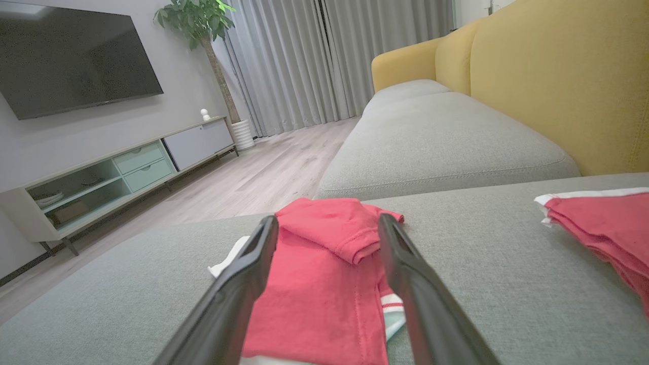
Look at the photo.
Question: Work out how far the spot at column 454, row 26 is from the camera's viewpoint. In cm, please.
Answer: 279.5 cm

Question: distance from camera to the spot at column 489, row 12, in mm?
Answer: 1681 mm

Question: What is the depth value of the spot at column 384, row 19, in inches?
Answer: 116.0 in

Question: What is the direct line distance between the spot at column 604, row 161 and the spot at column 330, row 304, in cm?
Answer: 57.8 cm

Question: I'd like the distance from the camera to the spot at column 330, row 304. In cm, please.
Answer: 18.5 cm

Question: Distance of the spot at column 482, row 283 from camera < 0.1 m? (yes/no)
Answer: no

